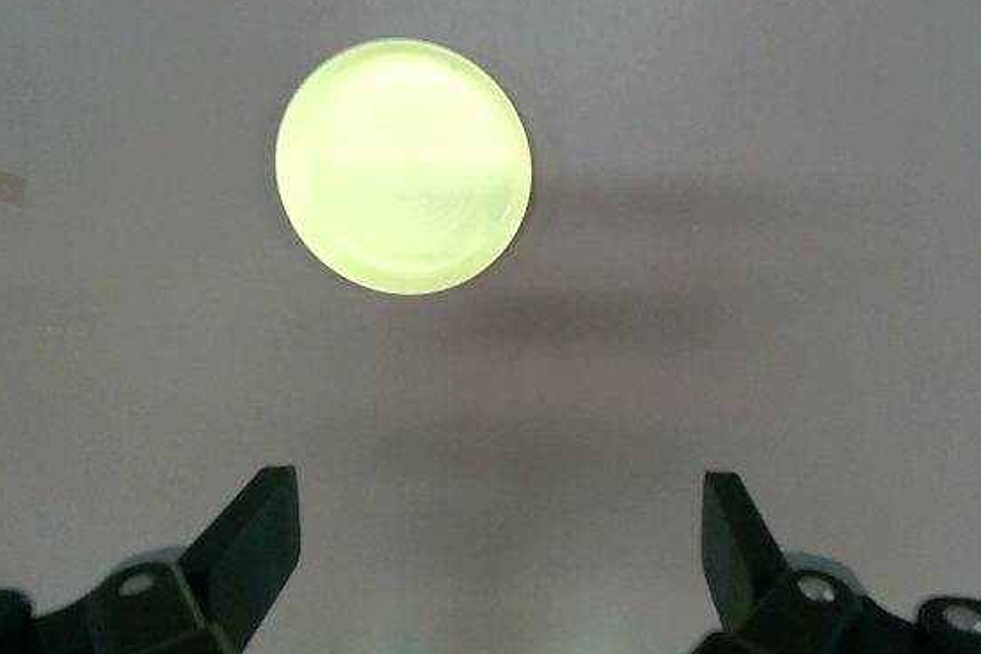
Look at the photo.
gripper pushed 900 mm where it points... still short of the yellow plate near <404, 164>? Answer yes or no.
no
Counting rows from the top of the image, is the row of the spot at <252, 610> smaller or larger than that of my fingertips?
The row number is larger for the spot at <252, 610>.
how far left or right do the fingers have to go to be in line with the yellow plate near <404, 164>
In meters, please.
It's 0.095 m to the left.
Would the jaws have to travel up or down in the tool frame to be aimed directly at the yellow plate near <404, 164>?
It's up.
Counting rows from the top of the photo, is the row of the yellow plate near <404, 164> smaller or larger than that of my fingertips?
The row number is smaller for the yellow plate near <404, 164>.
